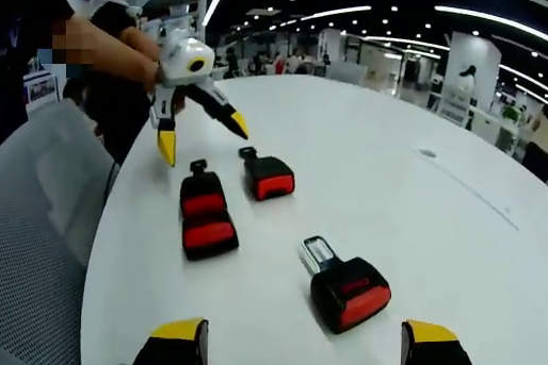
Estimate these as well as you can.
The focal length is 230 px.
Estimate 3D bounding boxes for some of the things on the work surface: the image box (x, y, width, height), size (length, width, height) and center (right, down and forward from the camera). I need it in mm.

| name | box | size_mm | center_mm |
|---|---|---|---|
| black red seatbelt buckle | [303, 236, 88, 98] | [88, 49, 30] | [43, 75, 159] |
| black red seatbelt buckle | [182, 210, 57, 51] | [49, 32, 30] | [-60, 51, 200] |

